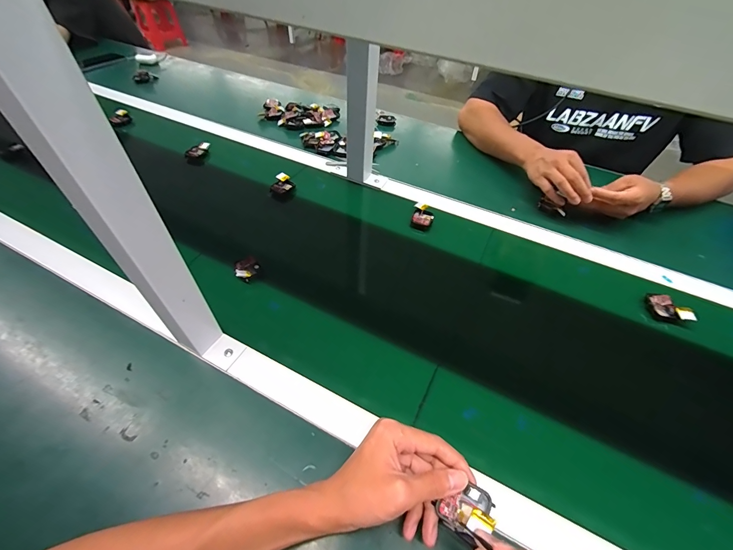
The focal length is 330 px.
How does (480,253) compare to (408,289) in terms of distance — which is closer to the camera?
(480,253)

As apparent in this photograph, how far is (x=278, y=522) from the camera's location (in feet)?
0.908

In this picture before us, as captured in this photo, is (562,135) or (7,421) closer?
(7,421)

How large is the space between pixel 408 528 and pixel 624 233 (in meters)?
0.631

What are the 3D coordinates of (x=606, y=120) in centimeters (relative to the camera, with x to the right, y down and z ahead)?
(53.2, -34.2, 74.3)

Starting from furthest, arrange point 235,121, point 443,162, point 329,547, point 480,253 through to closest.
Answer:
point 235,121
point 443,162
point 480,253
point 329,547

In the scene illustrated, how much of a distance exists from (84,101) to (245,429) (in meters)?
0.325

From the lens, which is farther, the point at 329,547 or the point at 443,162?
the point at 443,162

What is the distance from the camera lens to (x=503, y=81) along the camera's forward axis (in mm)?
743

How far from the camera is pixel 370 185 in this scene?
681mm

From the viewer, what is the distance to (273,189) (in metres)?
0.644

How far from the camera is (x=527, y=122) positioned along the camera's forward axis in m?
0.810

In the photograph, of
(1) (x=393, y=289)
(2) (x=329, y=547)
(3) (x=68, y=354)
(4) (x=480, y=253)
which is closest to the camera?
(2) (x=329, y=547)

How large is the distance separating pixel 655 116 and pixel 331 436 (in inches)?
35.13

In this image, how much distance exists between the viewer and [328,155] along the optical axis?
73.9 centimetres

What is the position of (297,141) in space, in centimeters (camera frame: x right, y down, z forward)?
(-16.1, -31.0, 78.0)

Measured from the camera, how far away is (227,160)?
71.7cm

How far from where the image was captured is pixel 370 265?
36.45 inches

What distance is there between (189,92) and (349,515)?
3.909 ft

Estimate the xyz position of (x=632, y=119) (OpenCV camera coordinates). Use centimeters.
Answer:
(57.3, -33.6, 72.2)

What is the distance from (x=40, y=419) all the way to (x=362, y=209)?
0.572m

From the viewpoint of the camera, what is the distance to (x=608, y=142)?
0.767 meters

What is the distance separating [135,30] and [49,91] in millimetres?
1422
